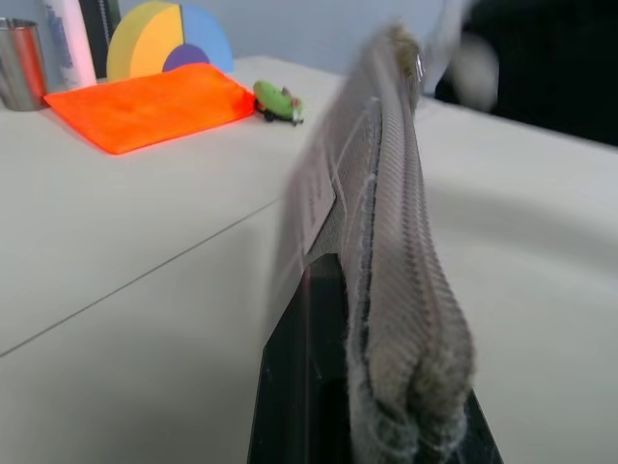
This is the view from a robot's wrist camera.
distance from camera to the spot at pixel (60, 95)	421 mm
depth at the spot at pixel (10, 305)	197 mm
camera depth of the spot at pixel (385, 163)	81 mm
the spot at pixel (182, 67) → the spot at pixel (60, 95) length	146 mm
